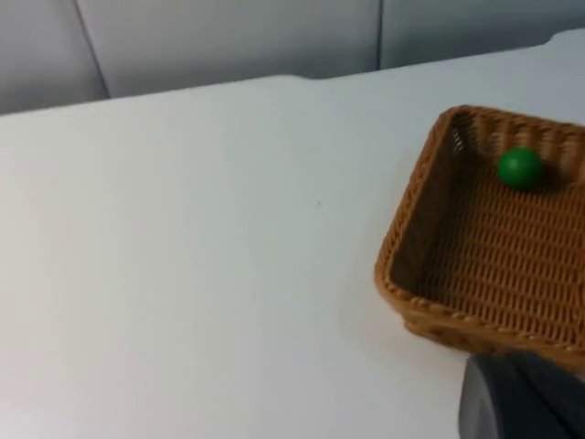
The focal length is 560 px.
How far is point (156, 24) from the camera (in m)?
0.754
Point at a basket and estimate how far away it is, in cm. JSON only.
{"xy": [457, 322], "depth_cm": 43.3}
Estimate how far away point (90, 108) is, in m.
0.759
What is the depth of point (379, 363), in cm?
46.5
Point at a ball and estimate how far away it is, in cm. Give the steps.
Position in the image: (520, 168)
Endpoints: (505, 153), (538, 186)
Apparent size = √((538 − 505)² + (186 − 153)²) = 47 px
Real size ≈ 4.8 cm
Distance = focal length × real size / apparent size = 560 × 4.8 / 47 = 57.2 cm
